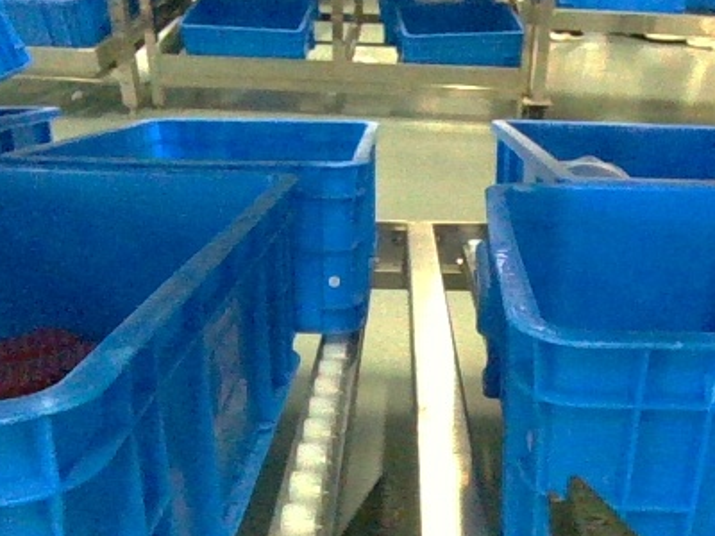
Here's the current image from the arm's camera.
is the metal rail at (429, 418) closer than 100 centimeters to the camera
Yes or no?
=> yes
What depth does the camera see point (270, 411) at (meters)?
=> 0.523 meters
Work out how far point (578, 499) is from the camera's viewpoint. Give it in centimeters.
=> 9.2 centimeters
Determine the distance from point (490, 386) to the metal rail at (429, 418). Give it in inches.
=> 2.5 inches
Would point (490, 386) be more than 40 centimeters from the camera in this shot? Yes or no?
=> yes
